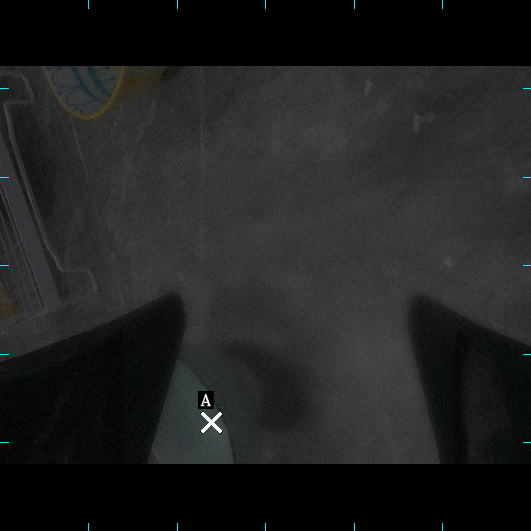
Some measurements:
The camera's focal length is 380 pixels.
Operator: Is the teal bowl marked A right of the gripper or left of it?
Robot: left
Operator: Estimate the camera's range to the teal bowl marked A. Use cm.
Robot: 30 cm
